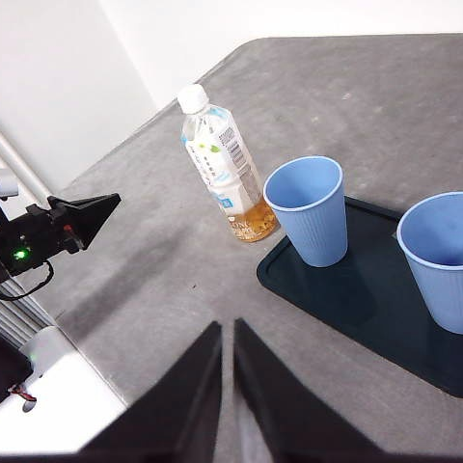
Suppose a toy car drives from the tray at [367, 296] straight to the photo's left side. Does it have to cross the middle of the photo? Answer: yes
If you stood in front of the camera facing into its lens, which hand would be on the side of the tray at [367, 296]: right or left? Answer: left
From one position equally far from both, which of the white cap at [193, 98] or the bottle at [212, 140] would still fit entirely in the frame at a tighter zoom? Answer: the white cap
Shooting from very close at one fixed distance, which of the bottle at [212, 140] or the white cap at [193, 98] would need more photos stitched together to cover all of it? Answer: the bottle
